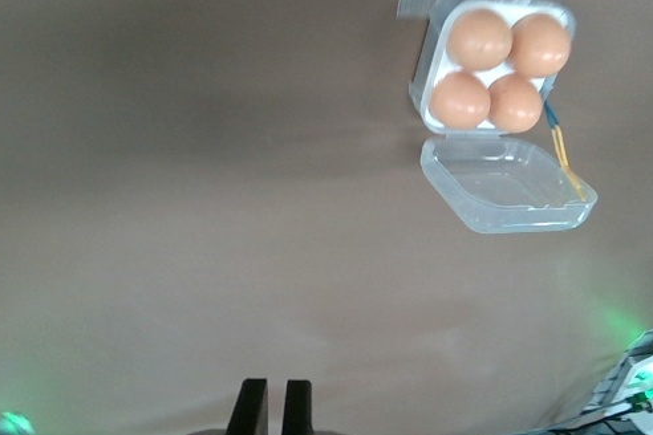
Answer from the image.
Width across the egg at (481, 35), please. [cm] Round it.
4 cm
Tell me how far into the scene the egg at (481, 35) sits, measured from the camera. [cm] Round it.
35 cm
